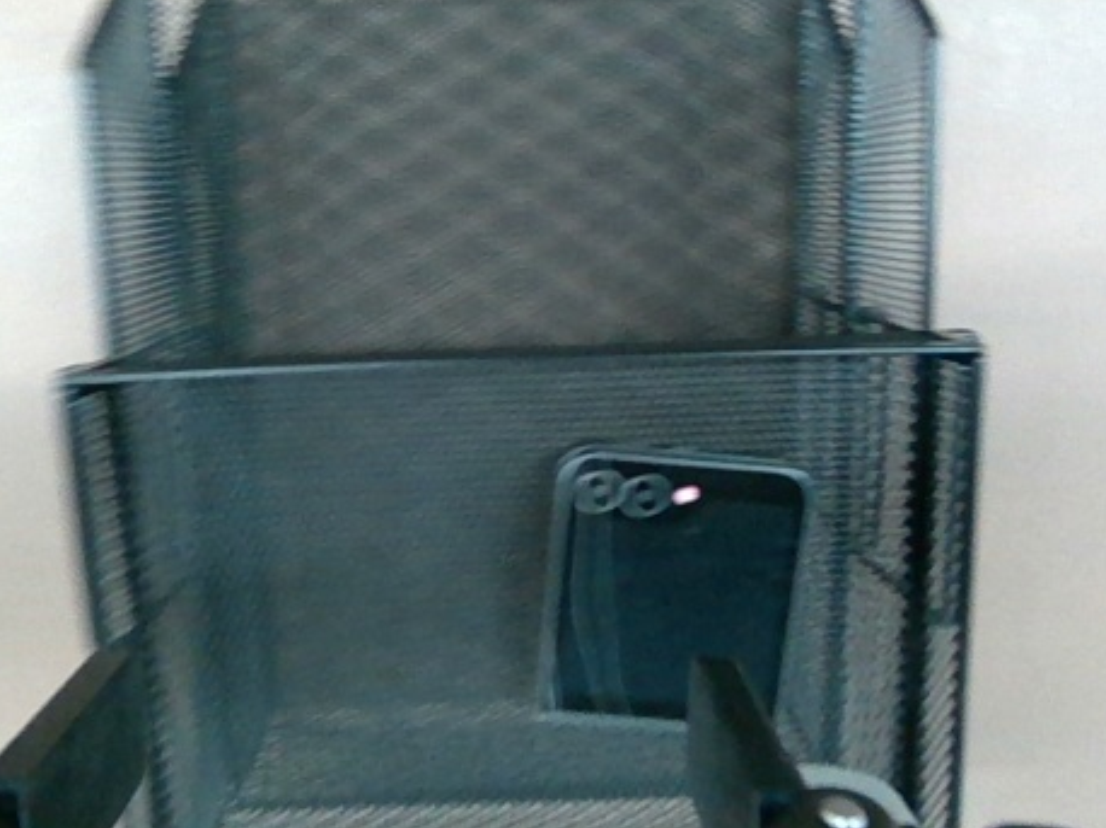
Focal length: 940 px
object width the small black phone (millimeters): 70
